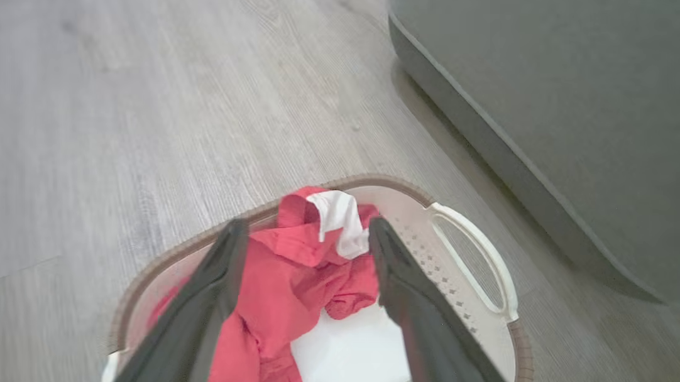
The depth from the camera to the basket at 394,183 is 0.31 m.
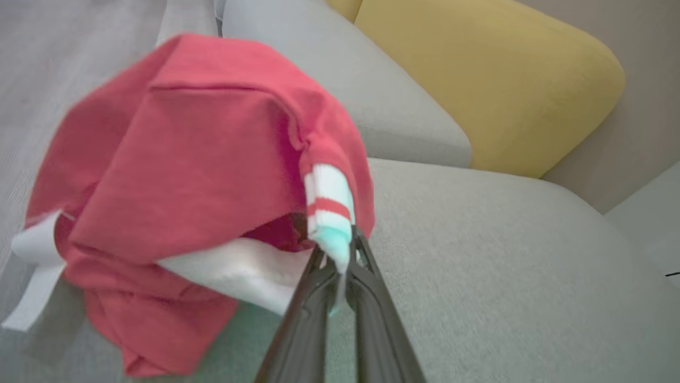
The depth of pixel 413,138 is 0.61 m.
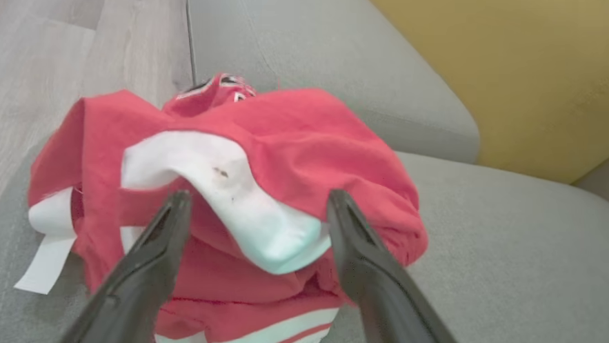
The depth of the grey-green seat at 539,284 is 0.43 m.
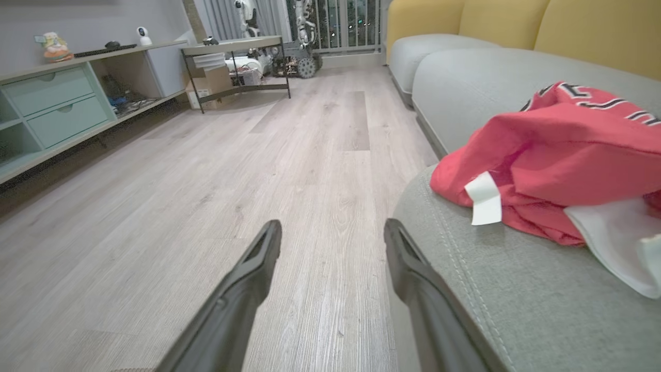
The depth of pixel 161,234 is 0.87 m.
